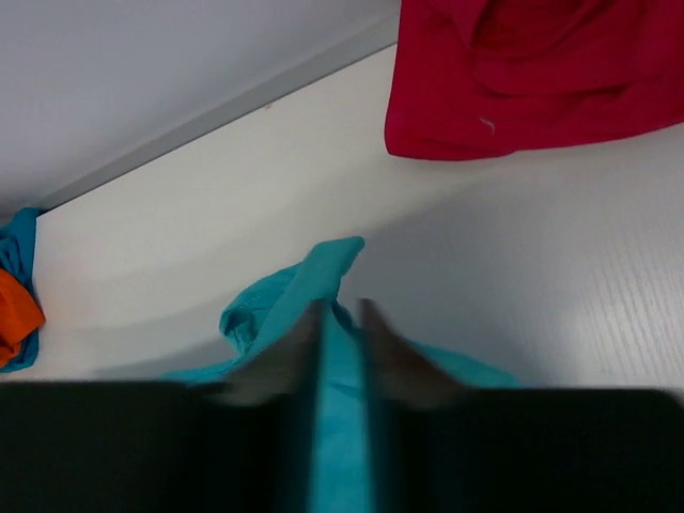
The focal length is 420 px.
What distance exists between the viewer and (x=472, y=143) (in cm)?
29.7

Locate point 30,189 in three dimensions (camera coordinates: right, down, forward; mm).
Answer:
(-445, -103, 587)

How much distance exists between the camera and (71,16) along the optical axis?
0.978 ft

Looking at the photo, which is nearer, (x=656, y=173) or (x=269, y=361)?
(x=269, y=361)

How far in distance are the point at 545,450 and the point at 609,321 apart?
0.30 m

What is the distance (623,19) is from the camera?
241mm

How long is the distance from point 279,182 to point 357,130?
9.3 cm

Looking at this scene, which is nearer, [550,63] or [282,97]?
[550,63]

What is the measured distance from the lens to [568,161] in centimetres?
28.8

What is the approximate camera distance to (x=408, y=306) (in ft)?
1.12

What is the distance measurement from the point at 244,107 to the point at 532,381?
0.37 meters

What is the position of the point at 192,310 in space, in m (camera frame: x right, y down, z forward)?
(-0.168, 0.054, 0.465)

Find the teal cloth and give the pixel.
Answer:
[289, 294]

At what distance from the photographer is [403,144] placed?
316mm

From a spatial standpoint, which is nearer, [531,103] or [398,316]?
[531,103]

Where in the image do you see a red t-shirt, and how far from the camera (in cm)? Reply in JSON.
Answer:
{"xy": [534, 74], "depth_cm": 27.5}

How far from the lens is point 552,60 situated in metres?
0.27

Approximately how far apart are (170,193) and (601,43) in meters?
0.43

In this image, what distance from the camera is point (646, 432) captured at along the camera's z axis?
1.20 inches
